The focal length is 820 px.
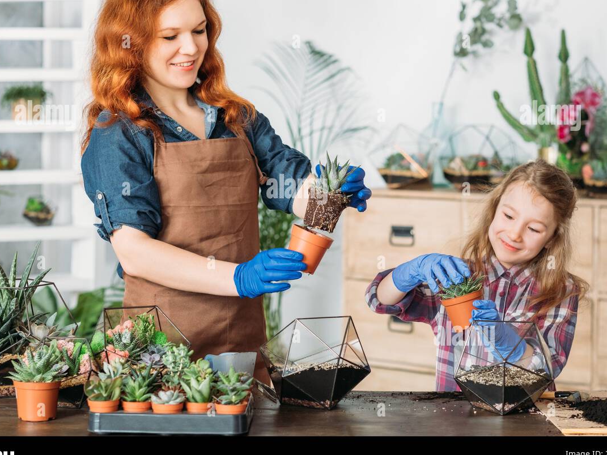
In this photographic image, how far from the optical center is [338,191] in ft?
5.77

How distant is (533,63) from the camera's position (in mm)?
3719

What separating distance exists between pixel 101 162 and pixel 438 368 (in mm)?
973

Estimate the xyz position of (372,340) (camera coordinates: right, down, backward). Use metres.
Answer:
(0.32, 0.53, -3.86)

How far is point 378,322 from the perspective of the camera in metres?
3.83

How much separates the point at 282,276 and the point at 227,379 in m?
0.32

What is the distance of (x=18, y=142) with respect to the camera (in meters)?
4.36

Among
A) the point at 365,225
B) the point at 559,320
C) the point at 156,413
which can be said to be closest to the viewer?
the point at 156,413

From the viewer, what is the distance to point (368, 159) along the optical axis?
4.41m

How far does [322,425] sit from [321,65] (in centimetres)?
311

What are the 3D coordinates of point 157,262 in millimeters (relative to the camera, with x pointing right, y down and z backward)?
(-319, 76, -1802)

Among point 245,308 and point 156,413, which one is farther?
point 245,308

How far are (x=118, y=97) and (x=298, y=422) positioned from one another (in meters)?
0.88

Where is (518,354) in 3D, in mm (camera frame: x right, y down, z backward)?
(406, 240, -1562)

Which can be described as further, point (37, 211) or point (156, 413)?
point (37, 211)

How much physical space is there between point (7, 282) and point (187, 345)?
15.5 inches

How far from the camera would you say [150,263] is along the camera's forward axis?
1805 mm

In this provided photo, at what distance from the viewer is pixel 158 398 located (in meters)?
1.40

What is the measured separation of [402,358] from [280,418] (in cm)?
235

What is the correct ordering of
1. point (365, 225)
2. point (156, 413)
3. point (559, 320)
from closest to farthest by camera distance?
point (156, 413)
point (559, 320)
point (365, 225)

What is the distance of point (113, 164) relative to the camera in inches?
71.8

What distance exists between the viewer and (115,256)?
4588mm

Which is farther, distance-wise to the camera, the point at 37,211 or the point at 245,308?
the point at 37,211
